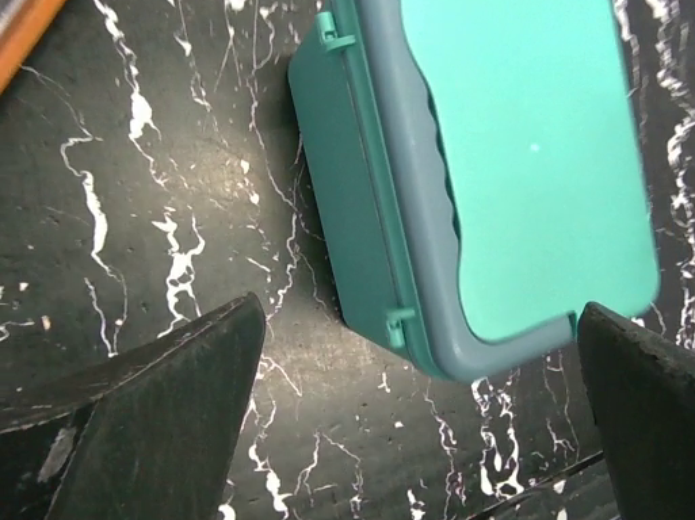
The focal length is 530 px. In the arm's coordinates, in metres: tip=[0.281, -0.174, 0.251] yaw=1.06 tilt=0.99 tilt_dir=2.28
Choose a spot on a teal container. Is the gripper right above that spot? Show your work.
Teal container: at (458, 76)
Spot straight below the gripper: (260, 281)
Offset right in the image: about 0.059 m
Offset up in the image: about 0.099 m
Image right, in the arm's axes = (cos(yaw), sin(yaw)) = (cos(1.06), sin(1.06)) = (0.489, 0.872)
Image up, in the arm's axes = (-sin(yaw), cos(yaw)) = (-0.872, 0.489)
Move = offset right * image right + offset up * image up = 0.059 * (0.489, 0.872) + 0.099 * (-0.872, 0.489) = (-0.057, 0.100) m
Goal = tip + move = (0.281, -0.174) + (-0.057, 0.100) = (0.224, -0.074) m
Length of the move = sqrt((-0.057)^2 + 0.100^2) = 0.115 m
Lined up (within 0.02 m)? 0.115 >= 0.02, so no
